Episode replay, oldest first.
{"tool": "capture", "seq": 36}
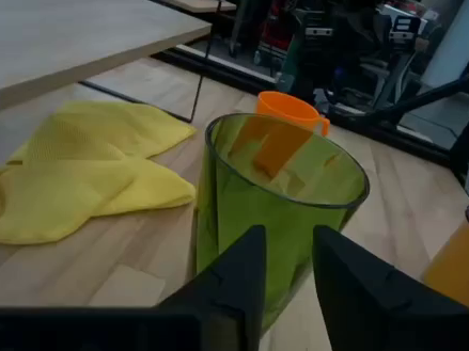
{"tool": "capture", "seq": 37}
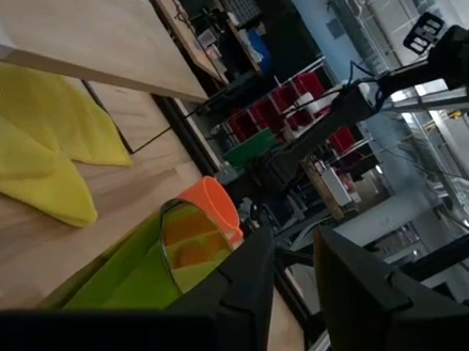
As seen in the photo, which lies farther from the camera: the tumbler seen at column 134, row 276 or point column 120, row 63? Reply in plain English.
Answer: The more distant is point column 120, row 63.
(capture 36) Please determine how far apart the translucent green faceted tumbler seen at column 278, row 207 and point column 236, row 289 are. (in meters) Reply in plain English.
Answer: Somewhere around 0.089 metres.
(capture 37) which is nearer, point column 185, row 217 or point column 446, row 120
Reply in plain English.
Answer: Looks like point column 185, row 217.
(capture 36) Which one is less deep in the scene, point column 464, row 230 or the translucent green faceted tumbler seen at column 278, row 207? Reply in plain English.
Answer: The translucent green faceted tumbler seen at column 278, row 207, it seems.
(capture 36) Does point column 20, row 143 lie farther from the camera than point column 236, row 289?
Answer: Yes
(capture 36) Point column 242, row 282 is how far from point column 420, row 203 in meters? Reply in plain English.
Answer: That's roughly 0.575 metres.
